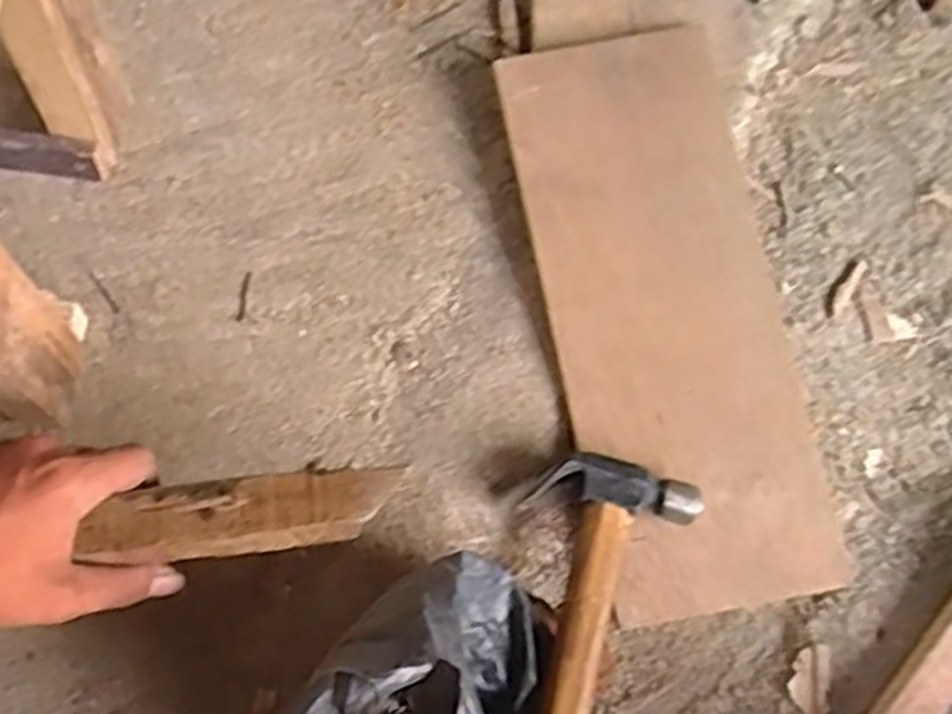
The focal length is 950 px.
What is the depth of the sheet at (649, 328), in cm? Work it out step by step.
Edge pixels: (598, 40), (738, 612)
Physical size ~ 34.1 cm
Size in the image = sqrt((738 - 598)**2 + (612 - 40)**2) = 589 px
Depth = focal length * physical size / size in the image = 950 * 34.1 / 589 = 55.0 cm
